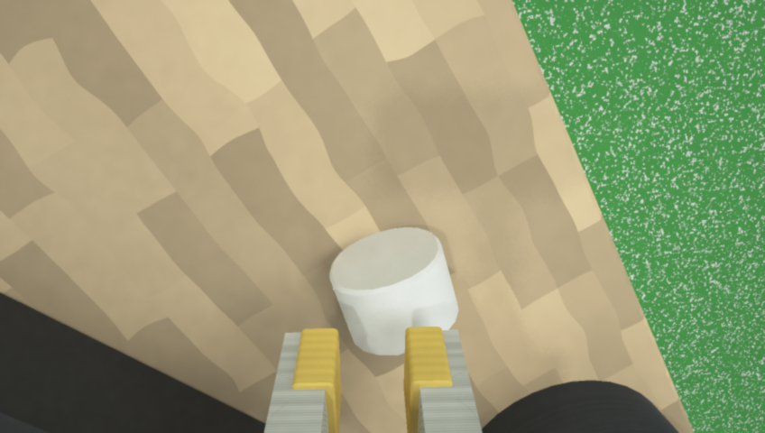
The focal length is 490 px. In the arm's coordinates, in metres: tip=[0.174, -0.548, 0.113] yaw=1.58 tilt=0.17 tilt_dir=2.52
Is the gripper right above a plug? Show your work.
Plug: at (393, 288)
Where the gripper would land: (366, 324)
Offset right in the image: about 0.007 m
Offset up in the image: about 0.014 m
Image right, in the arm's axes = (cos(yaw), sin(yaw)) = (cos(1.58), sin(1.58)) = (-0.009, 1.000)
Image up, in the arm's axes = (-sin(yaw), cos(yaw)) = (-1.000, -0.009)
Move = offset right * image right + offset up * image up = 0.007 * (-0.009, 1.000) + 0.014 * (-1.000, -0.009) = (-0.014, 0.007) m
New position = tip + move = (0.174, -0.548) + (-0.014, 0.007) = (0.160, -0.541) m
Distance to move = sqrt((-0.014)^2 + 0.007^2) = 0.016 m
Lined up (within 0.02 m)? 0.016 < 0.02, so yes
